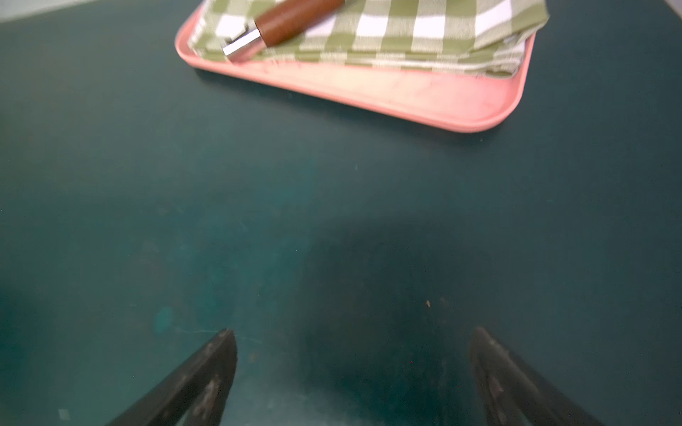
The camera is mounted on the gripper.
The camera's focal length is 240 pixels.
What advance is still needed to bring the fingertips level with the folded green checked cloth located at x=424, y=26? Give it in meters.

0.19

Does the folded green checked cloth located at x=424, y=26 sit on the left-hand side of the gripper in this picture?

no

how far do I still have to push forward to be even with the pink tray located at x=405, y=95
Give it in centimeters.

14

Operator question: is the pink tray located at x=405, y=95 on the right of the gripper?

yes

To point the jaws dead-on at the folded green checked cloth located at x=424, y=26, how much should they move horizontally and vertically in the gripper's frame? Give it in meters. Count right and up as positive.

(0.06, 0.13)

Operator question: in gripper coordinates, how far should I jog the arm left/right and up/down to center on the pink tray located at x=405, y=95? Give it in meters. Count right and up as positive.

(0.04, 0.08)

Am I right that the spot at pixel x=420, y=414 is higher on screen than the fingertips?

no

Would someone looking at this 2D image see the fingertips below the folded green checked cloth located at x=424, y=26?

yes

